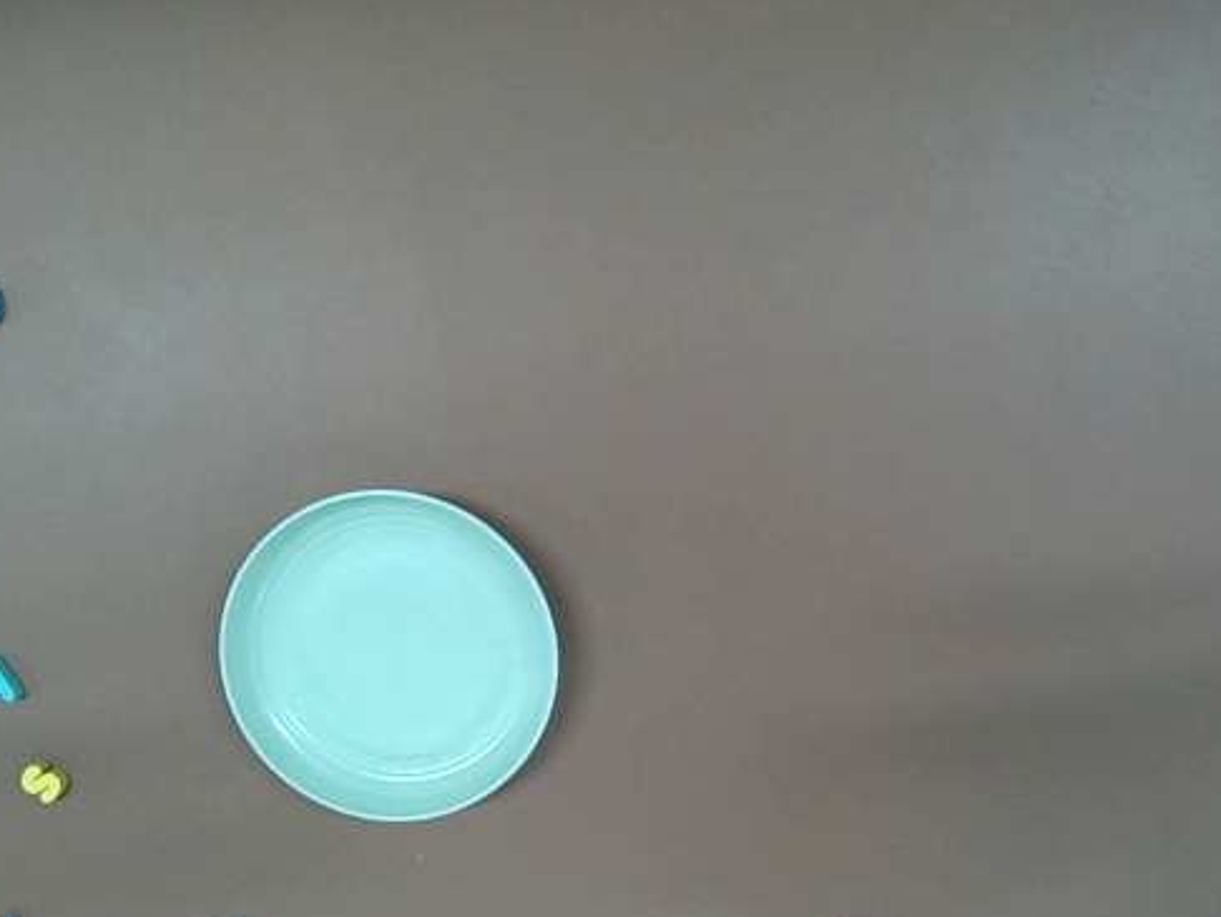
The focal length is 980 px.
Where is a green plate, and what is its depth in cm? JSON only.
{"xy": [388, 651], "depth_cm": 58.4}
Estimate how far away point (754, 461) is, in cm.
56.1
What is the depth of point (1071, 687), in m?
0.580
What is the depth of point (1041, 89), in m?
0.520
